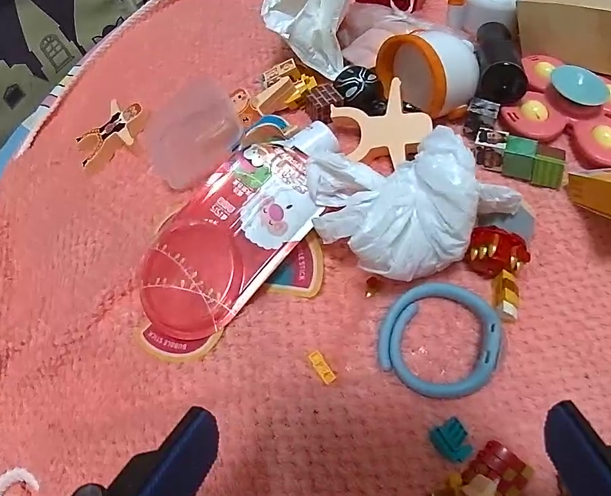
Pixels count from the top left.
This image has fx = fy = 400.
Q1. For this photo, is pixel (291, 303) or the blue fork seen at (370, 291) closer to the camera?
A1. This photo doesn't show any blue fork.

Q2. Find the whole coral blanket. Give the pixel, then the depth in centimetres.
A2. (63, 253), 26.0 centimetres

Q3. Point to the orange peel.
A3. I'd need a view that shows the orange peel, and this one doesn't.

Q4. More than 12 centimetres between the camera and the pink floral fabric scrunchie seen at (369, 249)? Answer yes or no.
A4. I don't see any pink floral fabric scrunchie in this image.

